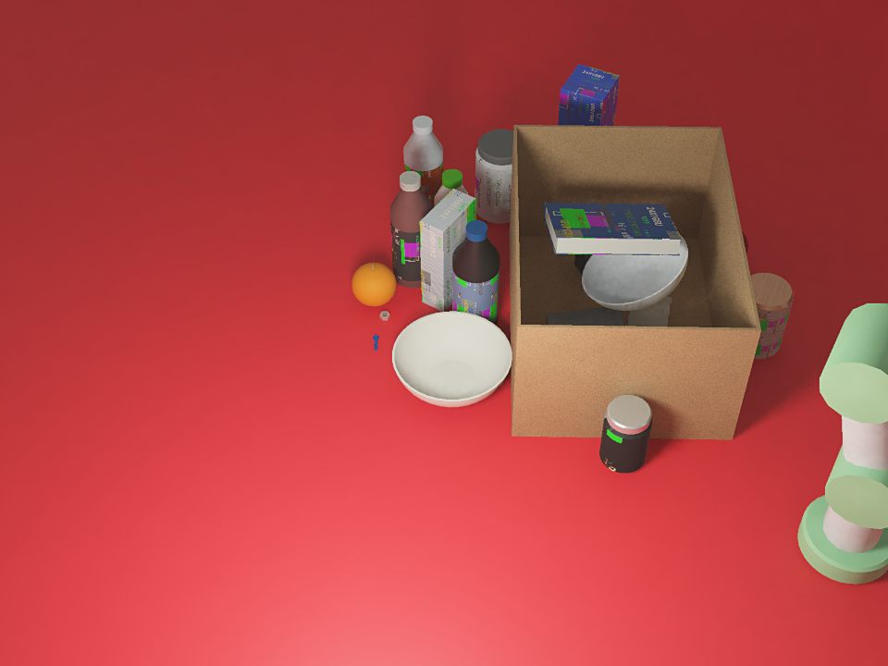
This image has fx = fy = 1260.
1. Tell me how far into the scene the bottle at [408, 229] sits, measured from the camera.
~1.82 m
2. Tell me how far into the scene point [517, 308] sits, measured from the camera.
~1.58 m
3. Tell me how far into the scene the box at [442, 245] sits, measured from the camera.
~1.77 m
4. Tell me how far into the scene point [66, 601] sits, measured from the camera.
~1.55 m
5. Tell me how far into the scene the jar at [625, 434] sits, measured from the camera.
~1.61 m
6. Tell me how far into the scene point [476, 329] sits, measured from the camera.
~1.80 m
